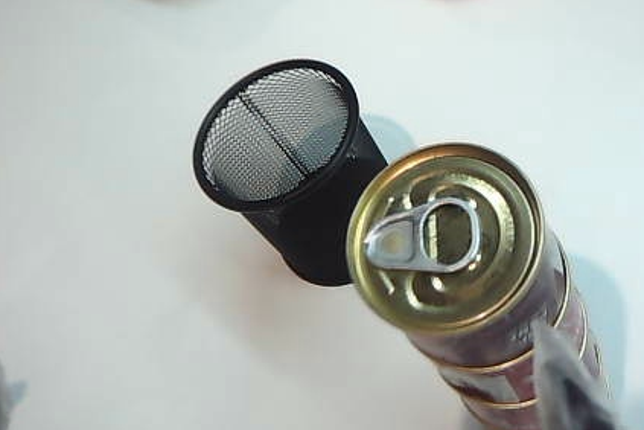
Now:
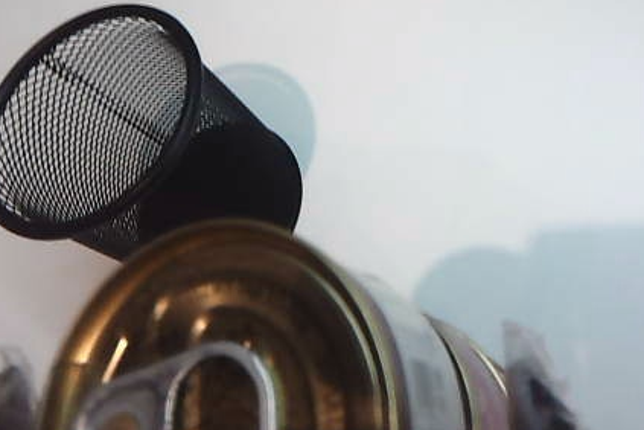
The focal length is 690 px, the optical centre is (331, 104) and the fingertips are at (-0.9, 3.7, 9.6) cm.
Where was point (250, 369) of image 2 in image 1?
[466, 209]
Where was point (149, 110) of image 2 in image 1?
[298, 142]
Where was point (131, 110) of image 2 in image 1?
[285, 140]
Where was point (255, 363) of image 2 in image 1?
[469, 206]
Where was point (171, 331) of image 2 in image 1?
[417, 197]
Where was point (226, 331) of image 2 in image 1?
[451, 195]
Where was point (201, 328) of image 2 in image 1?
[435, 194]
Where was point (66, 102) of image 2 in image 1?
[247, 127]
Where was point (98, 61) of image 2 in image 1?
[272, 100]
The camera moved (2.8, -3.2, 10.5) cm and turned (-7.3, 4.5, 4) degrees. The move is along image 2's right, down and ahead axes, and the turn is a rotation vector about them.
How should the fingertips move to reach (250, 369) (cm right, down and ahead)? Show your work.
Same point in image 1: (466, 209)
Lens distortion: small
With the camera's turn undone = (466, 209) rotated by (7.3, -4.5, -4) degrees = (413, 112)
Disparity in y = 112 - 369 = -257 px
Pixels from centre = 112 - 104 = 8 px
Depth = (focal length × move down - pixels from centre × move ahead) / disparity = (690 × (-3.2) - 8 × 10.5) / (-257) = (-2208 - 84) / (-257) = -2292 / (-257) = 8.9 cm
Right of the camera = (x - centre x) × depth / focal length = (250 - 331) × 8.9 / 690 = -1.0 cm
Down from the camera = (y - centre y) × depth / focal length = (369 - 104) × 8.9 / 690 = 3.4 cm
Offset = (right, down, depth) - fingertips = (-1.0, 3.4, 8.9) - (-0.9, 3.7, 9.6) = (-0.1, -0.3, -0.7) cm
Between the fingers? yes
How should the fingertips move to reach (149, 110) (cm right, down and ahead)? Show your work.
Same point in image 1: (298, 142)
Lens distortion: small
With the camera's turn undone = (298, 142) rotated by (7.3, -4.5, -4) degrees = (243, 58)
Disparity in x = 243 - 149 = 94 px
Pixels from centre = 243 - 331 = -88 px
Depth = (focal length × move right - pixels from centre × move ahead) / disparity = (690 × 2.8 - (-88) × 10.5) / 94 = (1932 - (-924)) / 94 = 2856 / 94 = 30.4 cm
Right of the camera = (x - centre x) × depth / focal length = (149 - 331) × 30.4 / 690 = -8.0 cm
Down from the camera = (y - centre y) × depth / focal length = (110 - 104) × 30.4 / 690 = 0.3 cm
Offset = (right, down, depth) - fingertips = (-8.0, 0.3, 30.4) - (-0.9, 3.7, 9.6) = (-7.1, -3.4, 20.8) cm
Between the fingers? no
